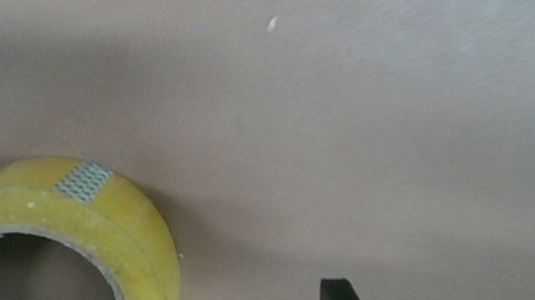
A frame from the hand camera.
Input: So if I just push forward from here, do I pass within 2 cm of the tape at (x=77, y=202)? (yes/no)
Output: no
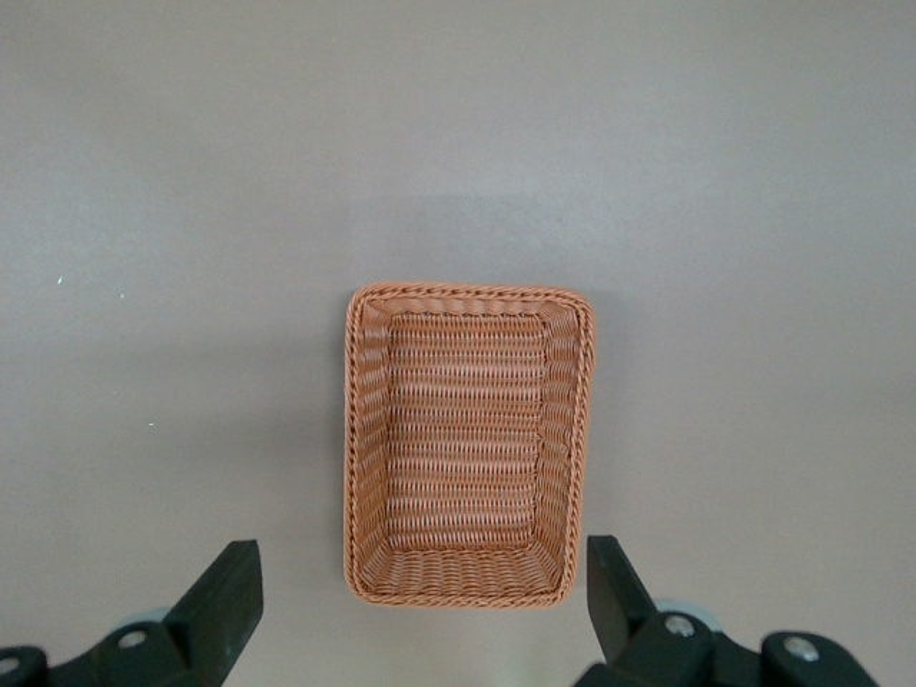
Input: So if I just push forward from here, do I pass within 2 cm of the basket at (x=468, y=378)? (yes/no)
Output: no
